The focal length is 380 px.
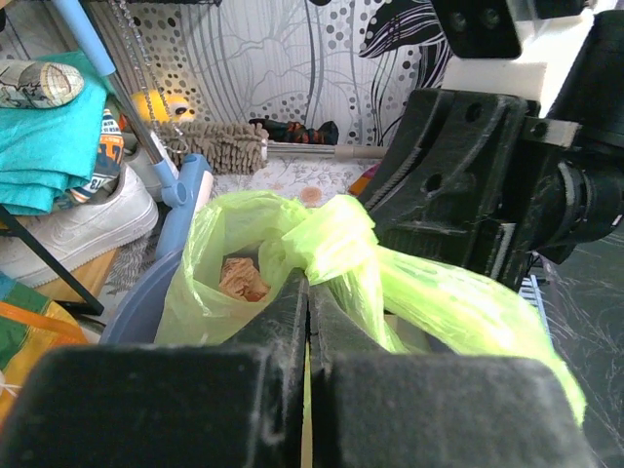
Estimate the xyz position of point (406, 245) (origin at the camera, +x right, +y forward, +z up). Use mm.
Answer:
(41, 163, -2)

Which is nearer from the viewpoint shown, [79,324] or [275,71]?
[79,324]

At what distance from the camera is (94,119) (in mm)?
449

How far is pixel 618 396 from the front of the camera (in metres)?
0.47

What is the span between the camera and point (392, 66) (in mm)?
708

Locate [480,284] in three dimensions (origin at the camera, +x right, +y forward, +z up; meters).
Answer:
(0.060, 0.133, -0.016)

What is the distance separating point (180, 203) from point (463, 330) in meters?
0.56

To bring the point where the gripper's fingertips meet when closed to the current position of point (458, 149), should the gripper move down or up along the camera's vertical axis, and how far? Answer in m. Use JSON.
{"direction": "up", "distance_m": 0.050}

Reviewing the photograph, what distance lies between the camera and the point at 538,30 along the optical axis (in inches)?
5.80

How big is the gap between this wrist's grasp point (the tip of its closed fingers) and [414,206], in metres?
0.05

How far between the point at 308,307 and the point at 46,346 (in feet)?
1.73

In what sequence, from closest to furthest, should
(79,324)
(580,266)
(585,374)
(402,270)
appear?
(402,270)
(585,374)
(79,324)
(580,266)

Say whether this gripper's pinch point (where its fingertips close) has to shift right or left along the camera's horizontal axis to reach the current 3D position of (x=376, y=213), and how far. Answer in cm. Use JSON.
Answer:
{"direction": "right", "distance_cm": 2.9}

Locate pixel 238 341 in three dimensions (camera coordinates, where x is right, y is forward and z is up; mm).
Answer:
(-16, 81, -22)

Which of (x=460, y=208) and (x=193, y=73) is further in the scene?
(x=193, y=73)

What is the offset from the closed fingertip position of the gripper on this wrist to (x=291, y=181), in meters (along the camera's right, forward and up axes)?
(-0.038, 0.581, 0.128)

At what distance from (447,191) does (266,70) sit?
0.70m

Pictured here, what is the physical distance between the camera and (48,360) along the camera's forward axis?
0.03m

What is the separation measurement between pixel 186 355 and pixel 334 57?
2.512 ft

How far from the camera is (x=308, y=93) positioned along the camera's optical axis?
0.78m

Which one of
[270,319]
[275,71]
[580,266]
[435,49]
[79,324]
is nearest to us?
[270,319]

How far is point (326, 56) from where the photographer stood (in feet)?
2.33

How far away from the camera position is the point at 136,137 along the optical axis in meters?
0.57

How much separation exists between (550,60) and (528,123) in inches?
0.98

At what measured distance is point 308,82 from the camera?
2.497 ft

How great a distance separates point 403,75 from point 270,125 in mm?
276

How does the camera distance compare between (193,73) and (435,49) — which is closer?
(435,49)
